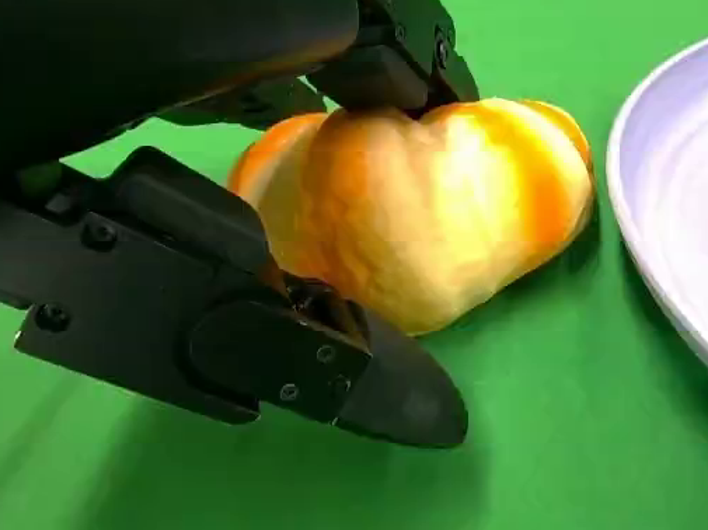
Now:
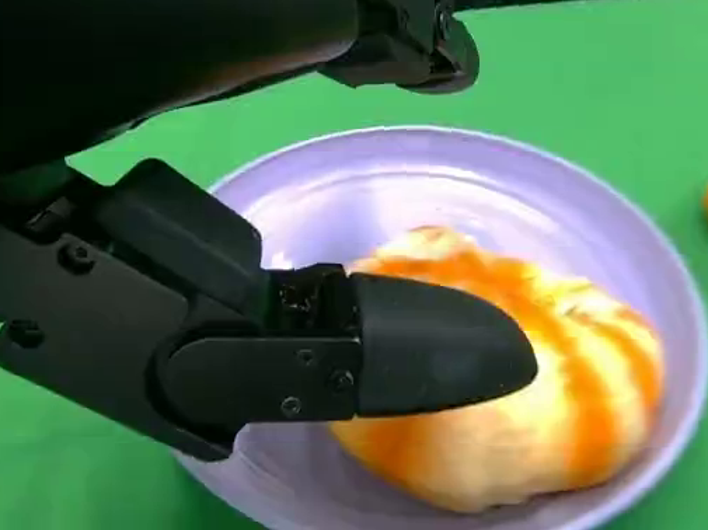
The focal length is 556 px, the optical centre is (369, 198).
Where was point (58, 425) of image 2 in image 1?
[497, 332]
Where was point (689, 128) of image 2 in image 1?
out of view
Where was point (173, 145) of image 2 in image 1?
[554, 32]
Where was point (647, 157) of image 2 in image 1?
out of view
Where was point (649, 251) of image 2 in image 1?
out of view
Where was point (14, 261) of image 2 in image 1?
on the gripper
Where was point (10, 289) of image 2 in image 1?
on the gripper
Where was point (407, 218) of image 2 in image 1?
out of view
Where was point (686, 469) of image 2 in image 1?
out of view
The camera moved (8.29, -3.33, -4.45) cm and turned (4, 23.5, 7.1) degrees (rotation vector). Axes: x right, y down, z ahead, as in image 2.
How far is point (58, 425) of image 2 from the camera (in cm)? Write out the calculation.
Same point in image 1: (497, 332)
Lens distortion: small
With the camera's turn undone = (497, 332) rotated by (-4, -23.5, -7.1) degrees = (285, 369)
Parallax in x = 285 − 58 = 227 px
Pixels from centre = 285 − 369 = -84 px
Depth = (focal length × move right − pixels from centre × move ahead) ÷ parallax = (556 × 8.29 − (-84) × (-4.45)) ÷ 227 = (4609.24 − 373.8) ÷ 227 = 4235.44 ÷ 227 = 18.7 cm
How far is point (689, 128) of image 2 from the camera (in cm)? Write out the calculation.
Same point in image 1: out of view, so can't triangulate
Depth ≈ 32.3 cm
